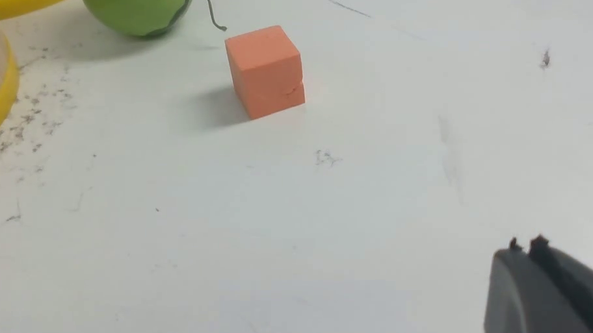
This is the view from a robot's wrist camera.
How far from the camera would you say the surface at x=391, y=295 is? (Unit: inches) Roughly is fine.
10 in
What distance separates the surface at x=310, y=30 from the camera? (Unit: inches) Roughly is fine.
16 in
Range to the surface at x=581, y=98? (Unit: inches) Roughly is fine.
13 in
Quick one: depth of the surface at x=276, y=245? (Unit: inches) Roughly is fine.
11 in
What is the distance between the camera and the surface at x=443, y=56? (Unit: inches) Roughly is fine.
15 in
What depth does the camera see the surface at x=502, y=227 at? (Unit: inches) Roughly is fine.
11 in
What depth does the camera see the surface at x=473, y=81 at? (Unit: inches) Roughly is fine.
14 in
